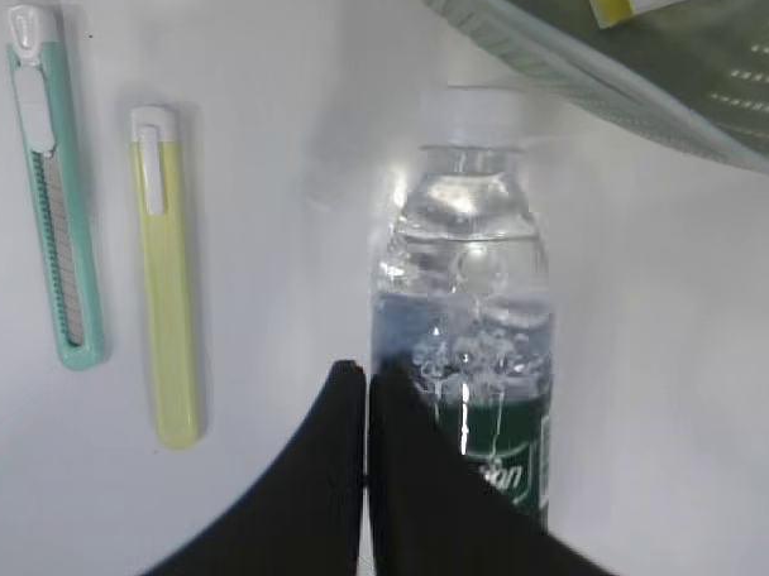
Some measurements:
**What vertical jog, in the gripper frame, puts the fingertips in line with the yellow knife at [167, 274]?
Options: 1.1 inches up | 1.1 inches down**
1.1 inches down

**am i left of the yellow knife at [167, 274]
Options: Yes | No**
No

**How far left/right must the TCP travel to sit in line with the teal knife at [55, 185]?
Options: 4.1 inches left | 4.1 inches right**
4.1 inches left

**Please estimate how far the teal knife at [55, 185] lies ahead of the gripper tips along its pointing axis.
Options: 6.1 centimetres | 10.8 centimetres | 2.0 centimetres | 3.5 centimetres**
10.8 centimetres

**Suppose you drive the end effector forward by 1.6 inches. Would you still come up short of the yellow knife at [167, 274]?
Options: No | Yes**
Yes

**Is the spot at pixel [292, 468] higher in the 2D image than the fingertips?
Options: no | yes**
no

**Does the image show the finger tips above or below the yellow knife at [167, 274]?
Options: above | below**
below

